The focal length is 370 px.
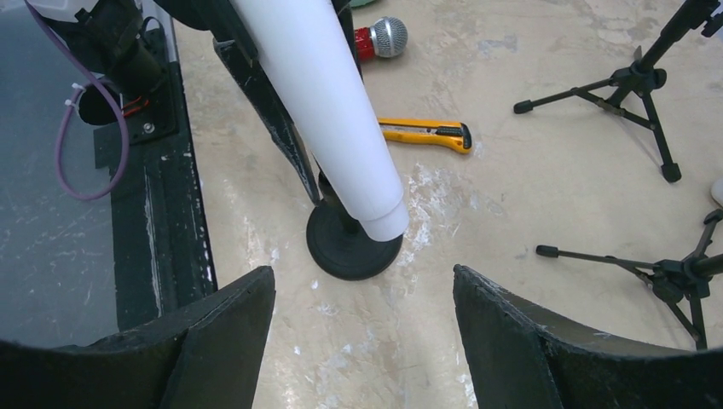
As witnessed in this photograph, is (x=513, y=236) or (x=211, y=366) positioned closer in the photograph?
(x=211, y=366)

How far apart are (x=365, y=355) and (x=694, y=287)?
30.3cm

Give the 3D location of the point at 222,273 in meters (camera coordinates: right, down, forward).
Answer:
(-0.168, 0.074, 0.427)

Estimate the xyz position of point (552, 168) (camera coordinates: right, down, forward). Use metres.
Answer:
(0.218, -0.049, 0.435)

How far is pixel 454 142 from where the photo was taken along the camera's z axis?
17.40 inches

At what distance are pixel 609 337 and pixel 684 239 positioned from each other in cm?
42.6

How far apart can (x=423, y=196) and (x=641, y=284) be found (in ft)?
0.803

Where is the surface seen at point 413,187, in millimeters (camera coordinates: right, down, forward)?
(54, -26, 443)

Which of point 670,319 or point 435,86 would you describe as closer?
point 670,319

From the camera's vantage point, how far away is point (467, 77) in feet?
1.615

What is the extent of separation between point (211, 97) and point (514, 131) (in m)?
0.412

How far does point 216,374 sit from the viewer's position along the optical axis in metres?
0.091

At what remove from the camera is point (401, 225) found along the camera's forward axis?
0.199 metres

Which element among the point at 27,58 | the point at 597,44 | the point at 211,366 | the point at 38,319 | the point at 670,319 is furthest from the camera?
the point at 27,58

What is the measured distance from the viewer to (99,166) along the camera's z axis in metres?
0.487

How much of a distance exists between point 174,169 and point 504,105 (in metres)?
0.434

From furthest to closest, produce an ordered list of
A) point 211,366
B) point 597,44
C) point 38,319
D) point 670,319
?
point 597,44, point 38,319, point 670,319, point 211,366

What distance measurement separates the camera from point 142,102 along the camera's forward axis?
1.671 ft

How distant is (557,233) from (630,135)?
161 millimetres

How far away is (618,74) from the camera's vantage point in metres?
0.395

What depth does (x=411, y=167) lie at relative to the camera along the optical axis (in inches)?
17.82

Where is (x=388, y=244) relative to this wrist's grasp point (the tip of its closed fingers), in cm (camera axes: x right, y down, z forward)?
(2.4, 1.3, 25.7)

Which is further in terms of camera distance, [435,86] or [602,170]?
[435,86]

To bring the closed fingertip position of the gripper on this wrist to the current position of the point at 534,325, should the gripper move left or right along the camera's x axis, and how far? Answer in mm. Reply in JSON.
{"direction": "right", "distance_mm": 39}

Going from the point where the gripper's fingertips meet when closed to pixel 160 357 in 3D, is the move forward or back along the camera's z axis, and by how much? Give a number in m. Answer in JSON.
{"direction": "back", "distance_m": 0.082}

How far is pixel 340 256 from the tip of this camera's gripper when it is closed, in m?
0.260

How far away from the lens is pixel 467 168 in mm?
446
